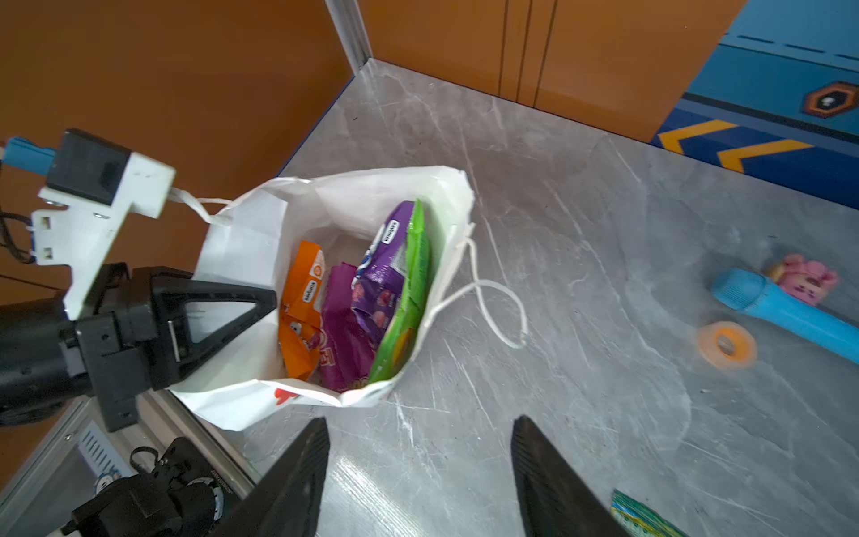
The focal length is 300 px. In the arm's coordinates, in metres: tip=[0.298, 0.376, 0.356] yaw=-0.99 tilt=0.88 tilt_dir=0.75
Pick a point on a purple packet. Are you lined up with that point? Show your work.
Purple packet: at (377, 286)
Going straight down, the gripper lands at: (466, 404)
Gap right in the picture ≈ -0.061 m
Gap up in the picture ≈ 0.093 m
Picture right, in the arm's axes = (cos(yaw), sin(yaw)) = (cos(-0.99), sin(-0.99)) = (0.549, -0.836)
Picture up, in the arm's axes = (-sin(yaw), cos(yaw)) = (0.836, 0.549)
Move = gap right · picture right + gap up · picture up = -0.061 · (0.549, -0.836) + 0.093 · (0.836, 0.549) = (0.044, 0.102) m
Target = tip + move = (0.298, 0.376) + (0.044, 0.102) = (0.342, 0.478) m
Distance to move = √(0.044² + 0.102²) = 0.111 m
Lined up (within 0.02 m)? 0.111 ≥ 0.02, so no
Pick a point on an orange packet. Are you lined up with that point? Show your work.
Orange packet: at (299, 332)
Going straight down, the gripper lands at: (466, 404)
Gap right in the picture ≈ -0.147 m
Gap up in the picture ≈ 0.063 m
Picture right, in the arm's axes = (cos(yaw), sin(yaw)) = (cos(-0.99), sin(-0.99)) = (0.549, -0.836)
Picture up, in the arm's axes = (-sin(yaw), cos(yaw)) = (0.836, 0.549)
Move = gap right · picture right + gap up · picture up = -0.147 · (0.549, -0.836) + 0.063 · (0.836, 0.549) = (-0.028, 0.157) m
Target = tip + move = (0.298, 0.376) + (-0.028, 0.157) = (0.270, 0.533) m
Distance to move = √((-0.028)² + 0.157²) = 0.159 m
Lined up (within 0.02 m)? 0.159 ≥ 0.02, so no
